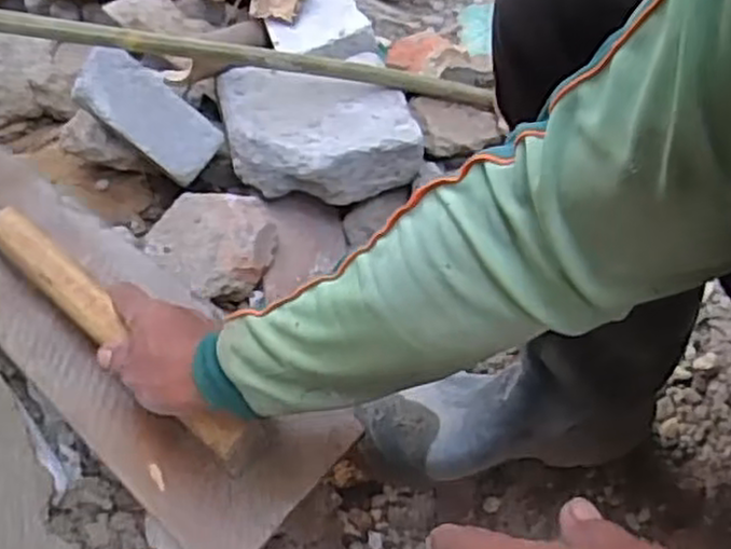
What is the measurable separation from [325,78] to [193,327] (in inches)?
16.99

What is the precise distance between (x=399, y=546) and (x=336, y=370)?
296 millimetres

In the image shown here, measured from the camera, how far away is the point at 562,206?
1.136 feet

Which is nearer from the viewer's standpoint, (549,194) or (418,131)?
(549,194)

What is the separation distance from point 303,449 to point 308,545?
0.093 meters

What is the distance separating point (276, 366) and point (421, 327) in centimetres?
10.4

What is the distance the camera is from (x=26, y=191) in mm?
770

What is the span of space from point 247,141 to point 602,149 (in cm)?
57.9

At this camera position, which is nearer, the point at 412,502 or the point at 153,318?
the point at 153,318

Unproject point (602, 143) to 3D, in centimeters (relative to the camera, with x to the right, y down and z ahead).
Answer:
(9.9, -5.4, 32.4)

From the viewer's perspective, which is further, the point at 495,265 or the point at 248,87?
the point at 248,87

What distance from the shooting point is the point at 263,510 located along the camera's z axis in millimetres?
580

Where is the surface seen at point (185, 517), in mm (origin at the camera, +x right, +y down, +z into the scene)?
(-128, 173, 574)

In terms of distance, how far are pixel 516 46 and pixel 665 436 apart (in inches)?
18.10

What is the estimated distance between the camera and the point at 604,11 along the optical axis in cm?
43.3

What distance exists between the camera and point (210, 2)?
1.050 meters

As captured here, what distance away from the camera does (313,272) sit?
868mm

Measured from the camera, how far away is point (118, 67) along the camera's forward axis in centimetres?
86.3

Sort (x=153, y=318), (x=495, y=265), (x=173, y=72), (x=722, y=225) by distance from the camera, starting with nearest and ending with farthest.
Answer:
(x=722, y=225) < (x=495, y=265) < (x=153, y=318) < (x=173, y=72)

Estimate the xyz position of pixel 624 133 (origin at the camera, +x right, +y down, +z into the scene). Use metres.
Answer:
(0.104, -0.056, 0.310)

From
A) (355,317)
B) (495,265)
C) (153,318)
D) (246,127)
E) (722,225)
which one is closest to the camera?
(722,225)

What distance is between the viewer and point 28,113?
1.053 meters

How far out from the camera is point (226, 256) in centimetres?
81.8
